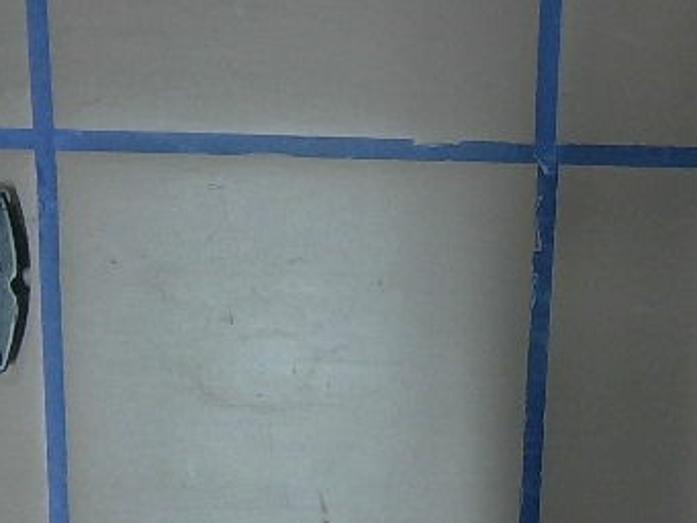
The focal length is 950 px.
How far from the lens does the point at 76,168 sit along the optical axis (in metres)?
0.470

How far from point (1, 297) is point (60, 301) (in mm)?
27

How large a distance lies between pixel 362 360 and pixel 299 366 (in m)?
0.032

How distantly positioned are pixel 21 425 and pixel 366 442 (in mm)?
175

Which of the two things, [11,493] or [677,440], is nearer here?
[677,440]

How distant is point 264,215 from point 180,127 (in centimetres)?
5.7

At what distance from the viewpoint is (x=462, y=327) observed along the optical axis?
463mm

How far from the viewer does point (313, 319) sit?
470 mm

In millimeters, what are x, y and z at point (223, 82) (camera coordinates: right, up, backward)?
(-58, 84, -457)

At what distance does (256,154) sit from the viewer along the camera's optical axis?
0.460 metres

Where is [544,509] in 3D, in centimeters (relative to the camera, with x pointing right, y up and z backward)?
(10.0, -12.7, -47.3)

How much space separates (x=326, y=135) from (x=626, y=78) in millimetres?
144

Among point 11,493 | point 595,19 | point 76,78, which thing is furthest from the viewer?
point 11,493

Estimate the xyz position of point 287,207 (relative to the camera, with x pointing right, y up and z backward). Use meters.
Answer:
(-0.029, 0.026, -0.463)

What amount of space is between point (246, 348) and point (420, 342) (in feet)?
0.284

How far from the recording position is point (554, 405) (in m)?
0.464

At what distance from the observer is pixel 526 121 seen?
445 mm

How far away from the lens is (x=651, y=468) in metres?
0.464

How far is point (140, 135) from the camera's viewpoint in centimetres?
46.5

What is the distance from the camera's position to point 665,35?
433 mm

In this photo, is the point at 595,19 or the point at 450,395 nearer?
the point at 595,19

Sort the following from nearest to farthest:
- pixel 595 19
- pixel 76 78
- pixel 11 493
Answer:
pixel 595 19 → pixel 76 78 → pixel 11 493

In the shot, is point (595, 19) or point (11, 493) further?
point (11, 493)
